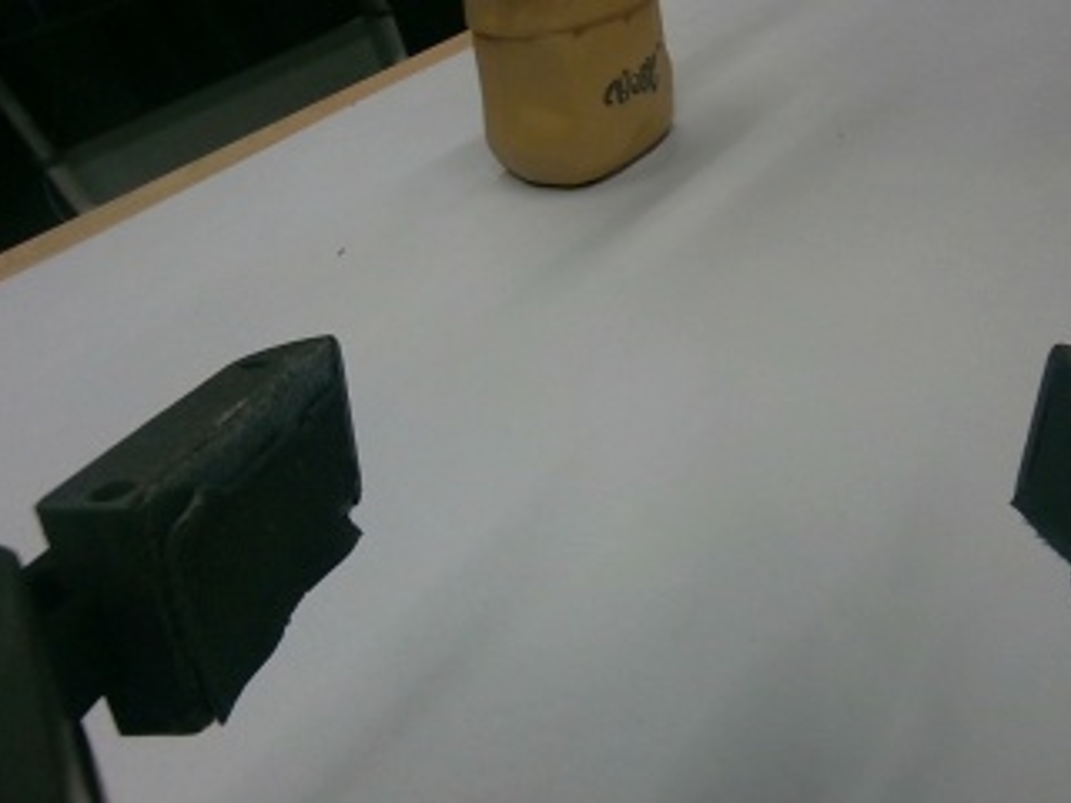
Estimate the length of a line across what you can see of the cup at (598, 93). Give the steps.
Real size ≈ 7.8 cm
Endpoints: (483, 93), (671, 93)
Size in the image = 671 - 483 = 188 px
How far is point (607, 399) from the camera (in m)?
0.206
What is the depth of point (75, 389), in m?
0.253
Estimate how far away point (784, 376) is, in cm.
20.2
